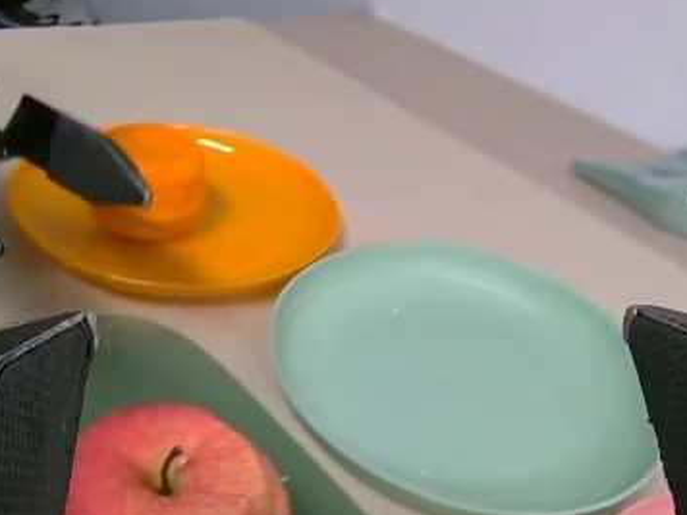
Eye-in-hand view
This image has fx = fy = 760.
**How much distance separates the camera from point (159, 361) in cm?**
35.7 cm

**Would point (666, 328) be more than 5.3 cm from the camera in this shot? Write 1 for yes and 0 for no.**
1

**Please identify which of point (263, 380) and point (429, 149) is nearest the camera.**
point (263, 380)

